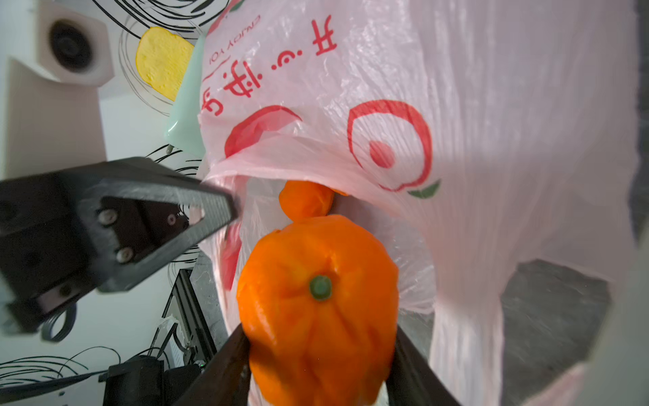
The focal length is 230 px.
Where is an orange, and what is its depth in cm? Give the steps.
Position in the image: (318, 305)
Endpoints: (239, 310), (397, 310)
Size in pixels = 397 - 239 = 158 px
Physical size ≈ 5.1 cm
Distance from the camera = focal length * physical size / size in pixels = 230 * 5.1 / 158 = 7.4 cm
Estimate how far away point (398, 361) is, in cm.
7.6
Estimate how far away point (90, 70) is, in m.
0.13
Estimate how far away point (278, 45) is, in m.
0.13
